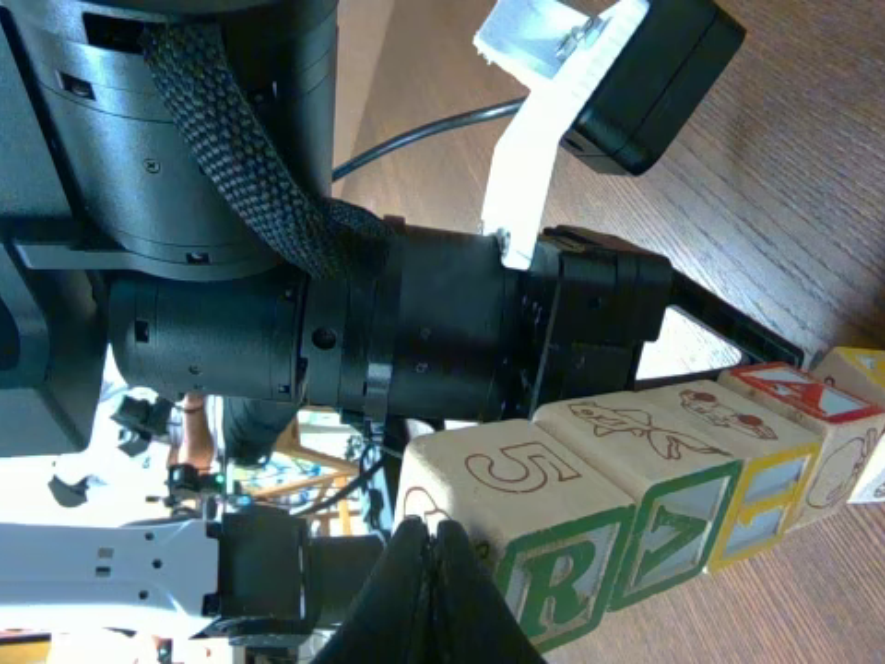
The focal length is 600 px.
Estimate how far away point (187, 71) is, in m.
0.089
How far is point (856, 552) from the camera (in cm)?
17.8
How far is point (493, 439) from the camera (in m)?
0.111
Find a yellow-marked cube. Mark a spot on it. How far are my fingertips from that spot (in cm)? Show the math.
Where the fingertips would meet: at (432, 550), depth ≈ 9.5 cm
Yellow-marked cube: at (743, 430), depth ≈ 12.7 cm
Ahead = object depth - fingertip depth = 12.7 - 9.5 = 3.2 cm
Right of the fingertips ≈ 6.6 cm
Down from the fingertips ≈ -1.3 cm
Straight-line distance = √(ahead² + right² + down²) = √(3.2² + 6.6² + (-1.3)²) = 7.4 cm
